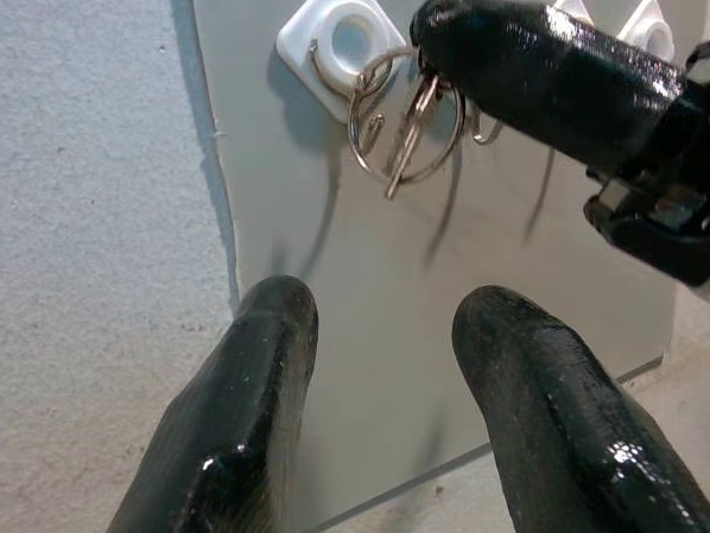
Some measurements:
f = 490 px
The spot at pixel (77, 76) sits 0.142 meters from the camera.
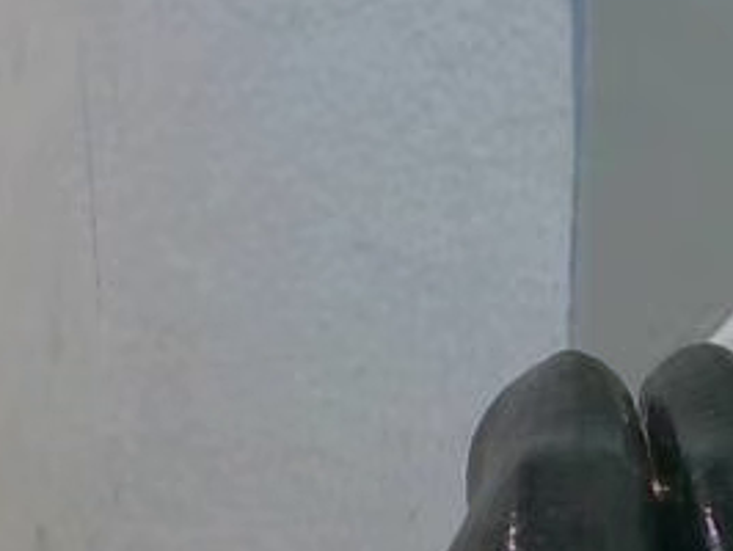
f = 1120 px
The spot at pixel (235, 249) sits 0.270 meters from the camera.
